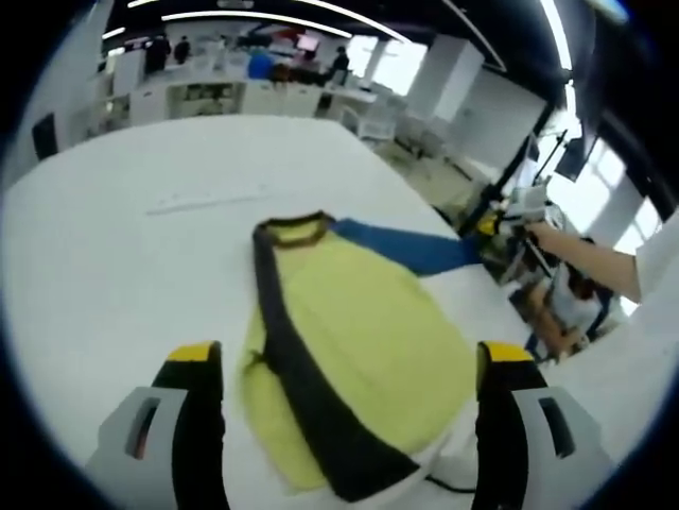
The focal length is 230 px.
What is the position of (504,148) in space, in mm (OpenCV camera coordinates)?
(2983, -1935, 3215)

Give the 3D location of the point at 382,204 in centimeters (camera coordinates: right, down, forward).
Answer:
(8.9, -11.7, 57.2)

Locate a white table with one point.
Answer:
(117, 234)

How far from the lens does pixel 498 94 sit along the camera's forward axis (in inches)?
114.25

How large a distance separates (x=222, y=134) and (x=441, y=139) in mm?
3165

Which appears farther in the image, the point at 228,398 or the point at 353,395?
the point at 353,395

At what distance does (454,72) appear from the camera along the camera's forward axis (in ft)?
8.82

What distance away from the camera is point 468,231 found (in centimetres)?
77.6

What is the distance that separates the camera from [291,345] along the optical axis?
24.6 cm

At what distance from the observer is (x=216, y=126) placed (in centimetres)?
61.2

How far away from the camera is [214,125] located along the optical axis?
61.6cm

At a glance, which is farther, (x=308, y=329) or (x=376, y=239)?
(x=376, y=239)

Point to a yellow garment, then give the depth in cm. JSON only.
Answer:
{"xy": [355, 345], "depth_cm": 29.0}

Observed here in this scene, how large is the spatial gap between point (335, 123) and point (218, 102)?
326.3cm

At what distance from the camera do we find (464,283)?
0.47 m

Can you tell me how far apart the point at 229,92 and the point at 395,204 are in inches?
163.23

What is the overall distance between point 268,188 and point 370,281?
29.5cm

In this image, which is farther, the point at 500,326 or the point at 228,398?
the point at 500,326

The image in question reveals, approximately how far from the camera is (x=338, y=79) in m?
2.71
